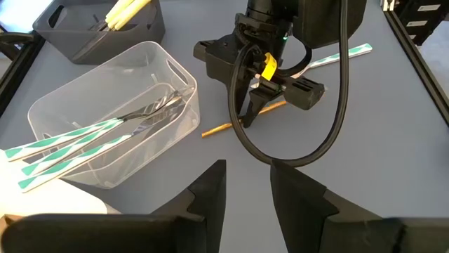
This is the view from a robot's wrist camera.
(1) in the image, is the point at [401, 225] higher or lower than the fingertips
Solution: Lower
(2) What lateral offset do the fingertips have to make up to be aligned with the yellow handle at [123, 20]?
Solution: Left by 19.4 cm
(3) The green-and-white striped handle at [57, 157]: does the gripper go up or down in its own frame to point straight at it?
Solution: Down
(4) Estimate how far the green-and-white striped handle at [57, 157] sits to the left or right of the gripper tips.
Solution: Left by 19.5 cm
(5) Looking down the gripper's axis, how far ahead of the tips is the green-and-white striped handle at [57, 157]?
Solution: 12.3 cm
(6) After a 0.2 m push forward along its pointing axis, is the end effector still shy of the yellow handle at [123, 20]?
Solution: Yes
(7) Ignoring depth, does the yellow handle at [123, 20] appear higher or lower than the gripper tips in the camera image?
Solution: Higher
